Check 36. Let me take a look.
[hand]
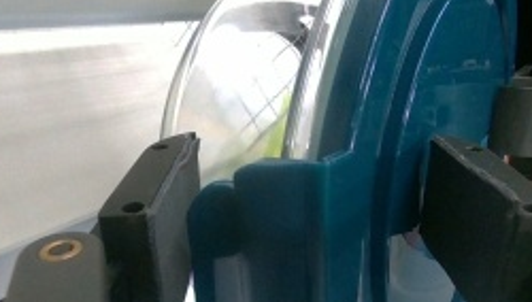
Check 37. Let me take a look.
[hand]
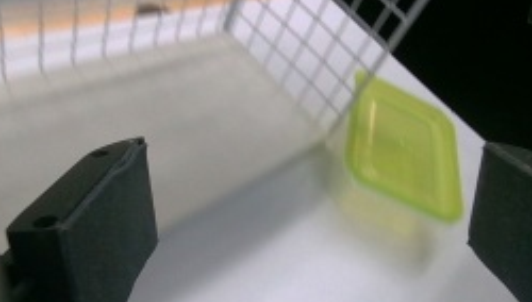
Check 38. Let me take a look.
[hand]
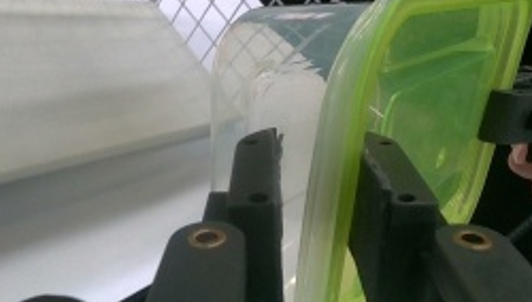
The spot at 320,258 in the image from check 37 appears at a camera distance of 347mm.
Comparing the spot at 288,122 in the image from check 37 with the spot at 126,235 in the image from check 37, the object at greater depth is the spot at 288,122 in the image from check 37.
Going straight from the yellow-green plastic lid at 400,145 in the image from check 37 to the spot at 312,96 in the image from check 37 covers 106mm.
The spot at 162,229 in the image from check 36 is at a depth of 81mm.
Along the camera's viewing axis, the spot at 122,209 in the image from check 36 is 78mm out.
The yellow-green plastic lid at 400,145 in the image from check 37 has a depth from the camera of 409mm.
